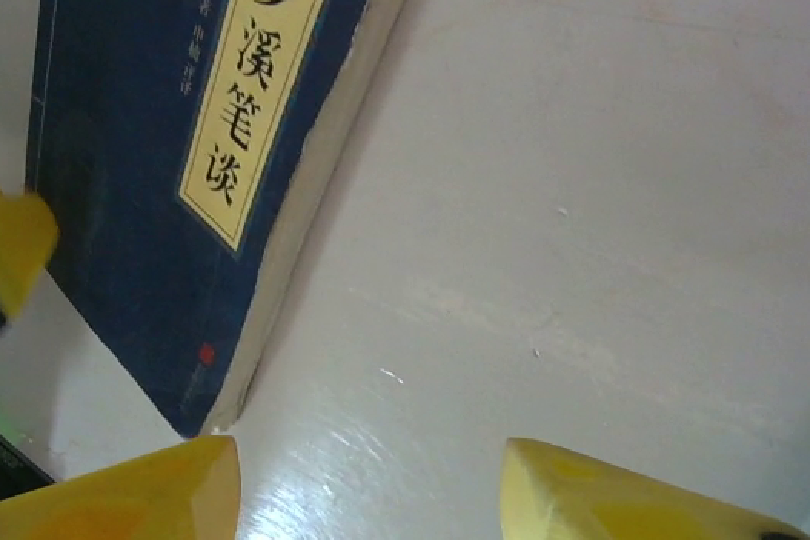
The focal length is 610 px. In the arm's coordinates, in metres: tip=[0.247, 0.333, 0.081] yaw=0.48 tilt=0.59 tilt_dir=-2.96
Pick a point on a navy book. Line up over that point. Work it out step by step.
Navy book: pixel (165, 113)
Going straight down, the gripper lands at: (518, 320)
Error right in the image: about -0.110 m
Error up in the image: about 0.046 m
Image right, in the arm's axes = (cos(yaw), sin(yaw)) = (cos(0.48), sin(0.48)) = (0.887, 0.462)
Image up, in the arm's axes = (-sin(yaw), cos(yaw)) = (-0.462, 0.887)
Move = error right * image right + error up * image up = -0.110 * (0.887, 0.462) + 0.046 * (-0.462, 0.887) = (-0.119, -0.010) m
Target = tip + move = (0.247, 0.333) + (-0.119, -0.010) = (0.128, 0.323) m
Distance to move = sqrt((-0.119)^2 + (-0.010)^2) = 0.119 m
Lined up already (within 0.02 m)? 0.119 >= 0.02, so no
